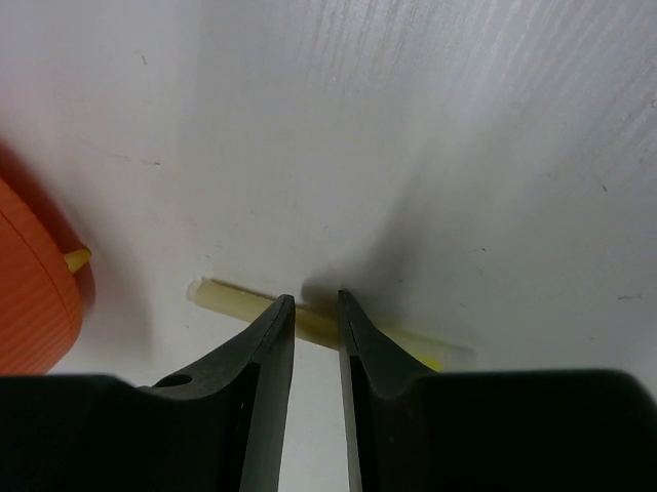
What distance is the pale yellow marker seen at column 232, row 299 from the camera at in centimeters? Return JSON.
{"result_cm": 17.6}
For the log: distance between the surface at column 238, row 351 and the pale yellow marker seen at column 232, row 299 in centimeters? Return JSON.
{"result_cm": 8.7}
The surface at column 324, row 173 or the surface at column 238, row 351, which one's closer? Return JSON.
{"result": "surface at column 238, row 351"}
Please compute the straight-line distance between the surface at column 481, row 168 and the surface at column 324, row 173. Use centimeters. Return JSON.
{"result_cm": 4.6}
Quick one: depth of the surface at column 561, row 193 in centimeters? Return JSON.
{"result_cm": 10.2}
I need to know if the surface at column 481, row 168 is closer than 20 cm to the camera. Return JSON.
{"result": true}
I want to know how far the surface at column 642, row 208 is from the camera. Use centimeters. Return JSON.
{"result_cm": 9.7}
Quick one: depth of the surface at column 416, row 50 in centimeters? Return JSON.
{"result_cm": 9.7}
